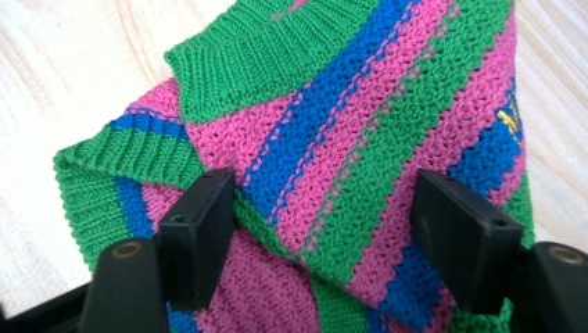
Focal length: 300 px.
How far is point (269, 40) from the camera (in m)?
0.093
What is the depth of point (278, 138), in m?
0.087
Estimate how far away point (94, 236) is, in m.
0.090
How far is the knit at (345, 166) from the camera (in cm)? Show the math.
True span ≈ 13.2 cm
Opposite edges: (54, 166), (524, 166)
Span in pixels = 524 - 54 = 470 px
Depth = focal length × true span / span in pixels = 300 × 13.2 / 470 = 8.4 cm
